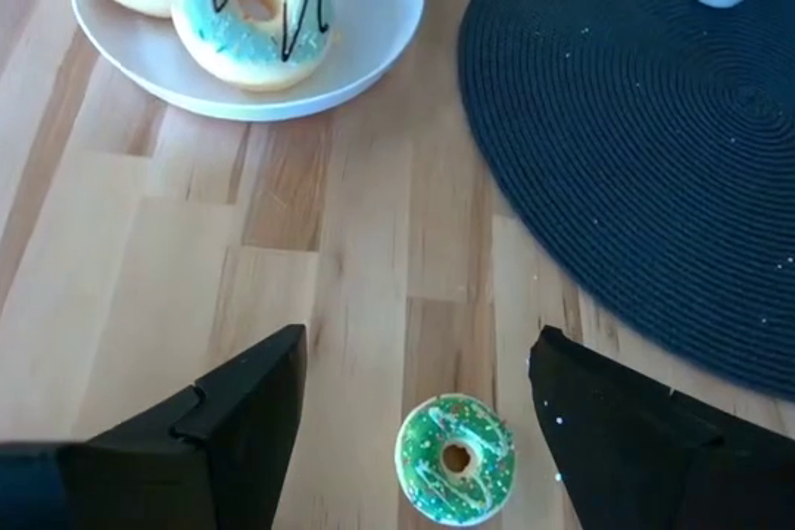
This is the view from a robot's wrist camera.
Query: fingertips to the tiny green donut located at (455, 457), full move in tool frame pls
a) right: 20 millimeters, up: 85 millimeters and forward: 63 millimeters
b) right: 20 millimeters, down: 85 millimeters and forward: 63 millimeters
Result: b)
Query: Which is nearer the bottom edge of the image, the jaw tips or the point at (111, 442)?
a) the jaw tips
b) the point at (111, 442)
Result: b)
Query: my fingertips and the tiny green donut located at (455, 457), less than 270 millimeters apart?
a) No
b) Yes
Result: b)
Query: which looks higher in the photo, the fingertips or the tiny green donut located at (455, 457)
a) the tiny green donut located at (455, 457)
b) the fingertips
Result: b)
